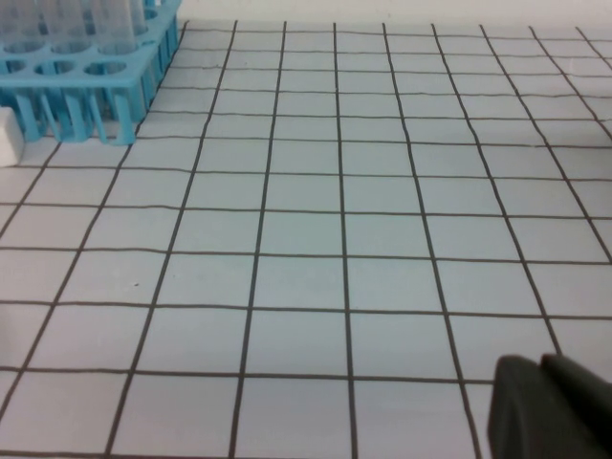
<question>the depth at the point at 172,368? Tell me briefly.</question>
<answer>Depth: 9.9 inches.</answer>
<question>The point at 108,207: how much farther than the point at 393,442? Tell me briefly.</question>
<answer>Close to 4.1 inches.</answer>
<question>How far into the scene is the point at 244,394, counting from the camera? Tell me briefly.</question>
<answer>About 9.5 inches.</answer>
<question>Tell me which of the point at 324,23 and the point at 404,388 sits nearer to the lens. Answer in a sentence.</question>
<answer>It's the point at 404,388.</answer>
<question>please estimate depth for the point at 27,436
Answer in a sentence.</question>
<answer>It's roughly 8.9 inches from the lens.</answer>
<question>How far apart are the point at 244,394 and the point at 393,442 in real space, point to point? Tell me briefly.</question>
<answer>~2.5 inches</answer>
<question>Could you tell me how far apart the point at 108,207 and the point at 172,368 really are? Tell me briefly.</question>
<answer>Somewhere around 4.8 inches.</answer>
